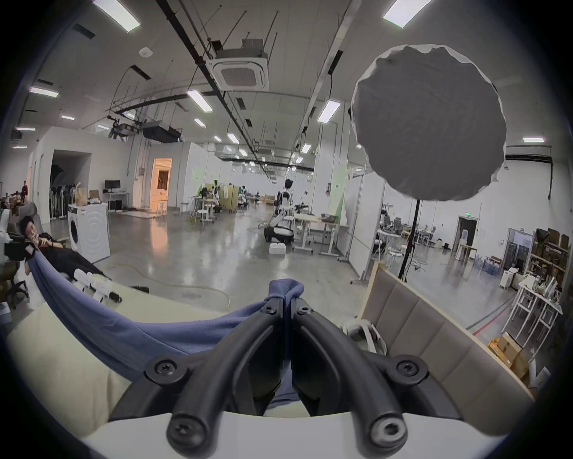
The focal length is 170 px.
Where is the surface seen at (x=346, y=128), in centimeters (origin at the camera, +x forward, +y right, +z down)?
(524.3, 217.6, -370.9)

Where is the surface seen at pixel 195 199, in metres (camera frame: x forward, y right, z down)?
(5.930, -3.554, -1.171)

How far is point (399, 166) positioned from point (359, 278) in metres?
2.146

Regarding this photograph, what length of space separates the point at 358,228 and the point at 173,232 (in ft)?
14.234

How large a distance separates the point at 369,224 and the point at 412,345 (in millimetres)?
2302

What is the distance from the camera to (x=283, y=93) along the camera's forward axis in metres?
4.686

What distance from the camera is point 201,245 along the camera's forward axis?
3258 mm

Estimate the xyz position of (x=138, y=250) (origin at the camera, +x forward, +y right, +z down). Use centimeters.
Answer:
(233.4, -273.9, 37.4)

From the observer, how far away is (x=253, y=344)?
63mm

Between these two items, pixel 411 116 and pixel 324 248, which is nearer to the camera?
pixel 411 116

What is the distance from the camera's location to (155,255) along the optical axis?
233.9 centimetres

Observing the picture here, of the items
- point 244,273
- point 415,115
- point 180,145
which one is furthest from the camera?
point 180,145

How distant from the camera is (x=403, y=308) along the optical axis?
573mm

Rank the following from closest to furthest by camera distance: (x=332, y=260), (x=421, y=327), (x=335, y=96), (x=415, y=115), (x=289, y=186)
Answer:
(x=421, y=327) < (x=415, y=115) < (x=332, y=260) < (x=289, y=186) < (x=335, y=96)

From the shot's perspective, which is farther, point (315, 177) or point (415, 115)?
point (315, 177)

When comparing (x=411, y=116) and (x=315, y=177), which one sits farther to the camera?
(x=315, y=177)

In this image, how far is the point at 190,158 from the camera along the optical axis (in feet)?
18.951

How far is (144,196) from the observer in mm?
5476

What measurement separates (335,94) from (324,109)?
5.559 feet

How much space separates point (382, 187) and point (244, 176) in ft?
18.814

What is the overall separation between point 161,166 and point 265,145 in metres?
4.664

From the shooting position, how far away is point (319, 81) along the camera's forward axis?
10.140 ft

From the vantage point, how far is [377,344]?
611 mm
